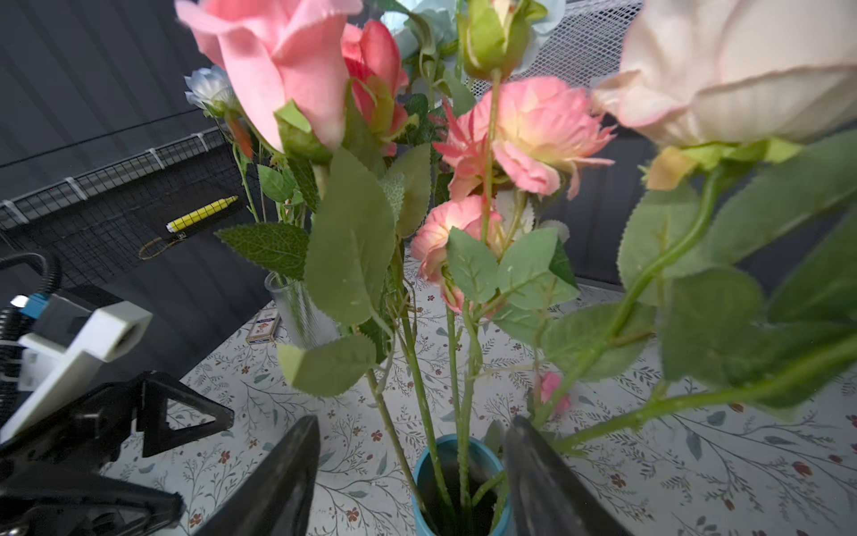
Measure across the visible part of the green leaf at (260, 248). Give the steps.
Actual size ≈ 1.9 cm
Opposite edges: (256, 264), (268, 222)
Size in pixels = √((268 − 256)² + (264 − 222)²) = 44 px
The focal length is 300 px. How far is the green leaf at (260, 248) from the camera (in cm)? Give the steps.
Depth = focal length × actual size ÷ size in pixels = 300 × 1.9 ÷ 44 = 13.0 cm
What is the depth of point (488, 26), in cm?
11.7
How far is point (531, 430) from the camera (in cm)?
8.4
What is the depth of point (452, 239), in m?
0.16
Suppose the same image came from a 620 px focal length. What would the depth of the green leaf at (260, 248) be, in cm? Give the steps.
Depth = focal length × actual size ÷ size in pixels = 620 × 1.9 ÷ 44 = 26.8 cm
